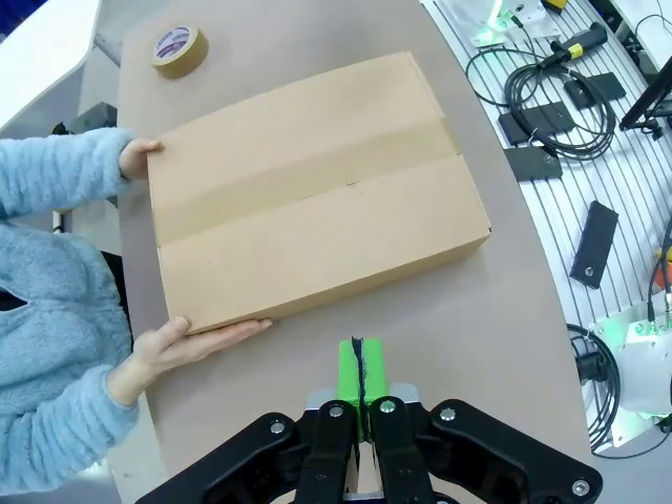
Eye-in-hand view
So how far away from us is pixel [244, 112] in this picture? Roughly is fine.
Approx. 439 millimeters
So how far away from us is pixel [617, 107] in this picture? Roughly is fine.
Approx. 599 millimeters
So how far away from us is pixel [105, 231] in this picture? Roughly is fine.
Approx. 1581 millimeters
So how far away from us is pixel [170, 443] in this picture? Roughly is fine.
Approx. 479 millimeters
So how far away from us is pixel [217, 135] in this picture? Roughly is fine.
Approx. 438 millimeters
